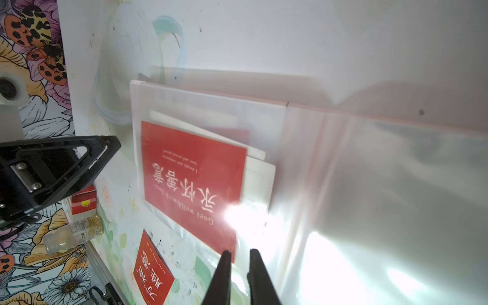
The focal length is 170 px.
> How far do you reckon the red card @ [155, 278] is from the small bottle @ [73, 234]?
Approximately 0.253 meters.
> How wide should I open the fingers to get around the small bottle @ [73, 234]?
Approximately 0.048 meters.
